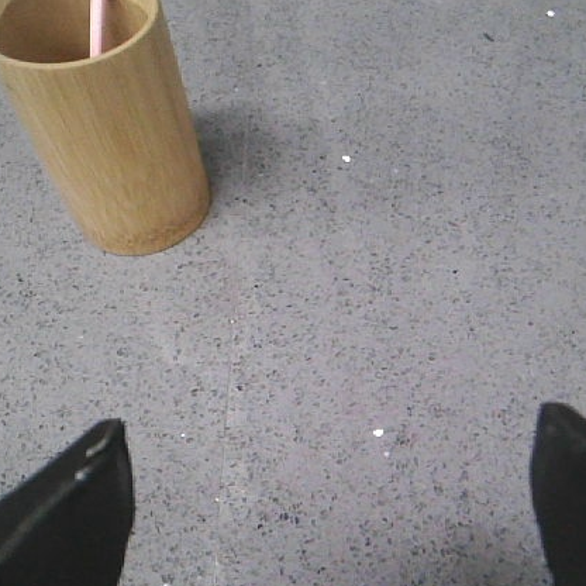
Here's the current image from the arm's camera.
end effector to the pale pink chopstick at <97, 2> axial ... 25.0 centimeters
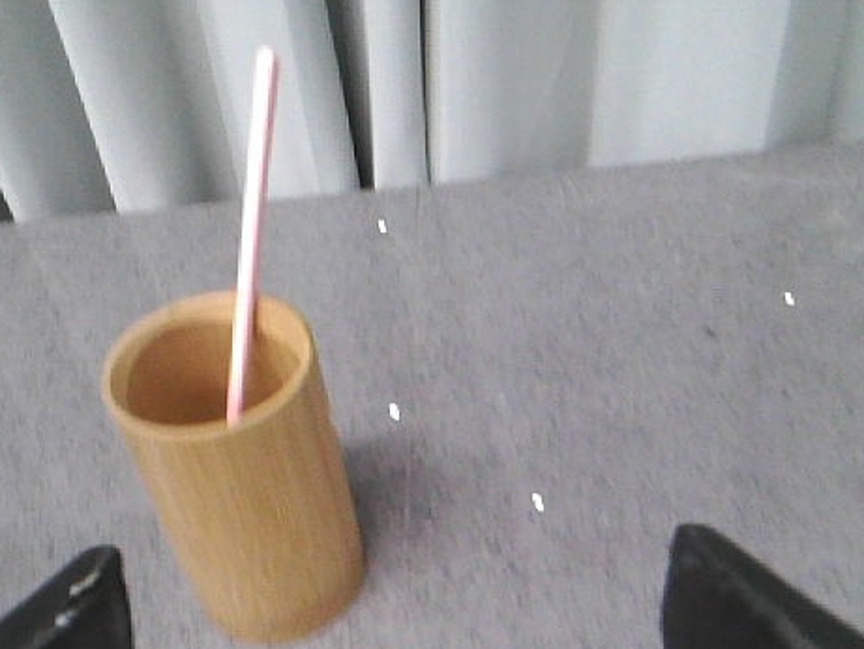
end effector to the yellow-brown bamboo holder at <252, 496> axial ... 19.8 centimeters
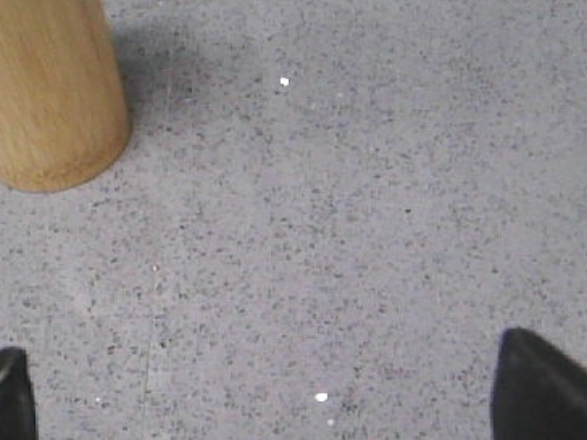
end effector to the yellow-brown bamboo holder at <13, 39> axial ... 21.4 centimeters
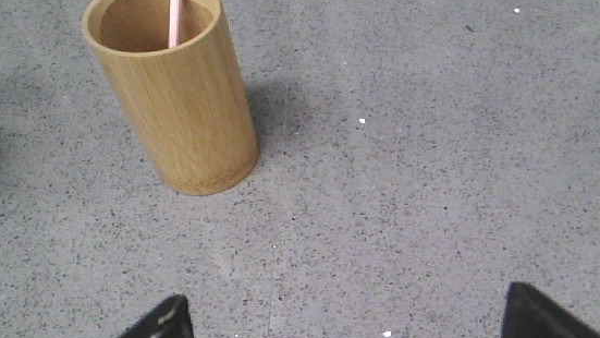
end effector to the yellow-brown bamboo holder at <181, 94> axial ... 21.3 centimeters
